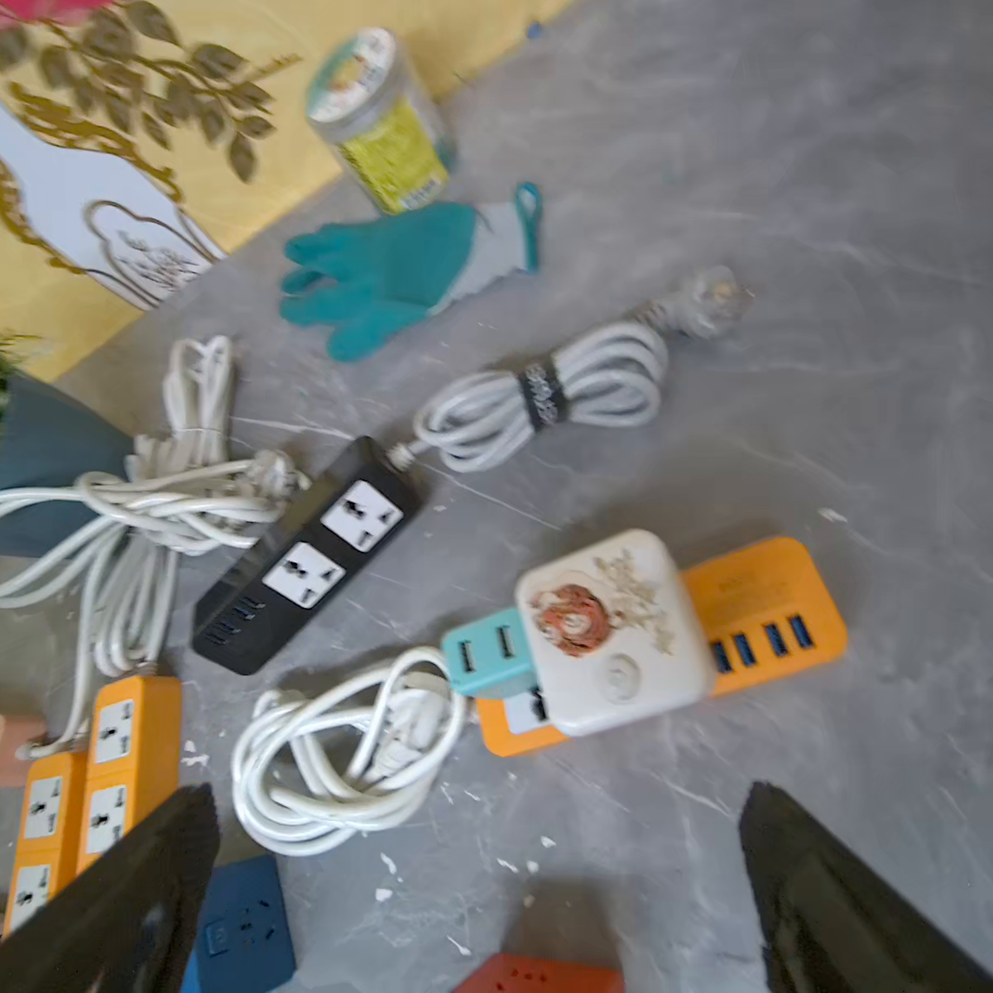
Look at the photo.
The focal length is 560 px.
Question: To drop the orange socket strip out of the shot soonest, which way should the camera pan, left or right?
A) right
B) left
Answer: B

Question: To drag the orange socket strip toward the centre of the photo, which way should it be pulled, left or right?
A) left
B) right
Answer: A

Question: Is the white cube plug at pixel column 610, row 633 inside a full-height crop that spans from the image's left edge to the gripper?
A) yes
B) no
Answer: B

